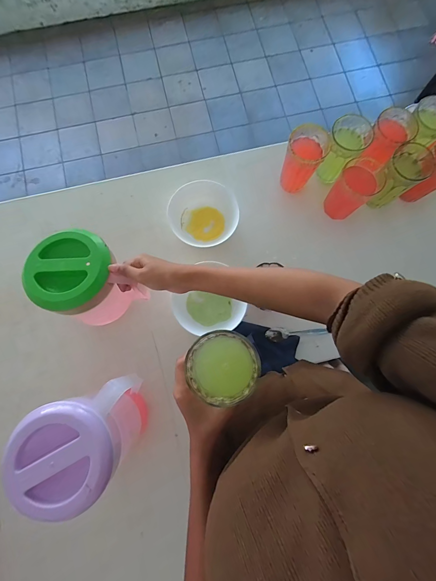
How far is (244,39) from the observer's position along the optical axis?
1.812 m

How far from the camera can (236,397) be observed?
30.8 cm

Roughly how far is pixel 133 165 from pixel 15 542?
1564mm

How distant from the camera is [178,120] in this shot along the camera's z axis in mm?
1617

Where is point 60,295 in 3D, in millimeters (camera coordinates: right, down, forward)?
(-238, 7, 430)

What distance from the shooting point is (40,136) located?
64.32 inches

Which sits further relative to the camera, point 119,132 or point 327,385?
point 119,132

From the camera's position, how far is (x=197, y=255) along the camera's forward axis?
2.013 ft

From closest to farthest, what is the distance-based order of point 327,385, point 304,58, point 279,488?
point 279,488 < point 327,385 < point 304,58

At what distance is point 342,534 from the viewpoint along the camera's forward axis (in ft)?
0.587

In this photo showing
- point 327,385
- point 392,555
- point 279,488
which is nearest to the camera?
point 392,555

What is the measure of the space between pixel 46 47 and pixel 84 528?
2.468 metres

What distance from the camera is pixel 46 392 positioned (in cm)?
55.7

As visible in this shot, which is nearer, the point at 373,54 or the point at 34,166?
the point at 34,166

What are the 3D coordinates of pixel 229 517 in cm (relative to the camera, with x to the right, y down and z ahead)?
(0.9, 18.0, 22.4)

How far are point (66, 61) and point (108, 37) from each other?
30.2cm

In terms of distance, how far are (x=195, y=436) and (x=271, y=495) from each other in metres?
0.163

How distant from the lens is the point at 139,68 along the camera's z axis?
1.706 m

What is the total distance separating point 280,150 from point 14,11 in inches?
85.43

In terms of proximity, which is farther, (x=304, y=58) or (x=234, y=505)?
(x=304, y=58)

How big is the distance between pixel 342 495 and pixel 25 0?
2.602m

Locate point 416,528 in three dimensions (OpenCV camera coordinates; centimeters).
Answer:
(11.2, 13.5, 16.1)

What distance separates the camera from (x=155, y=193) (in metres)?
0.628
